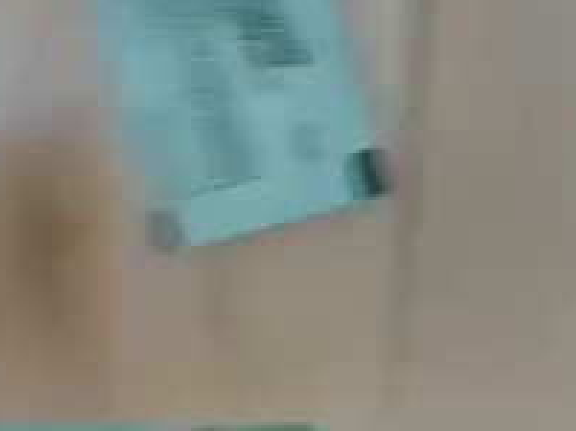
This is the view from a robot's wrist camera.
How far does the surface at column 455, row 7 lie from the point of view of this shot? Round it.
~14 cm
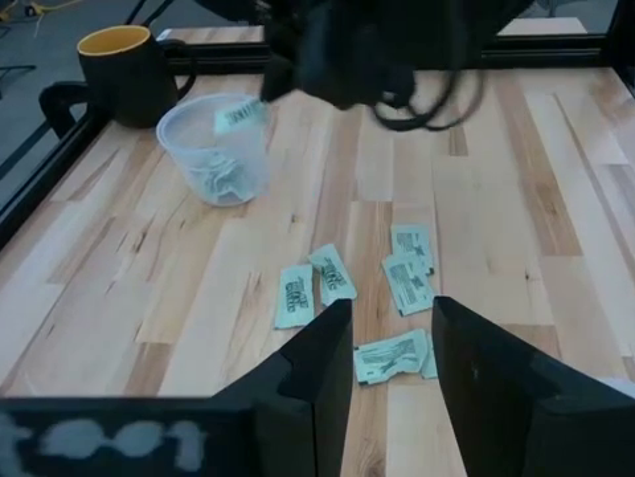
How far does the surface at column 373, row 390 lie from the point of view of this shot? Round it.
~31 cm
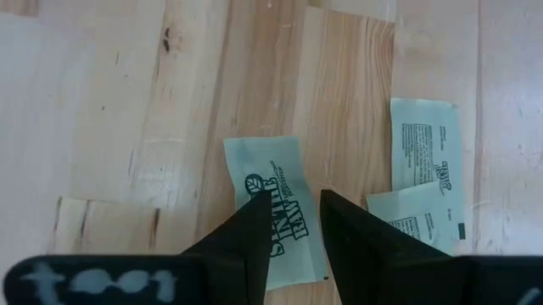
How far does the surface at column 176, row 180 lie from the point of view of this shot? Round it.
~11 cm
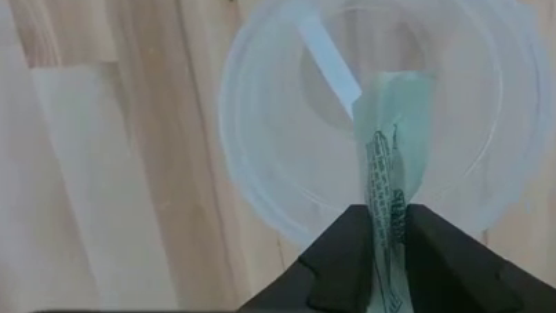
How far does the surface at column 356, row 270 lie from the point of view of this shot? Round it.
~7 cm
